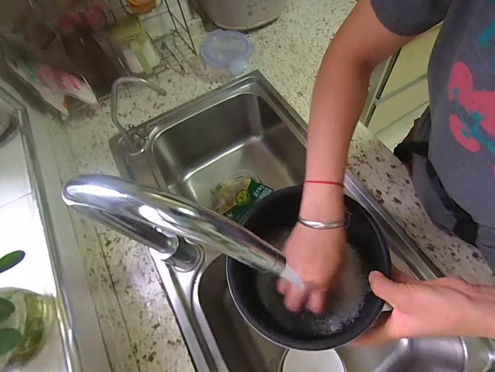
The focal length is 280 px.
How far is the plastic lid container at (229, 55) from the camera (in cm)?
71.6
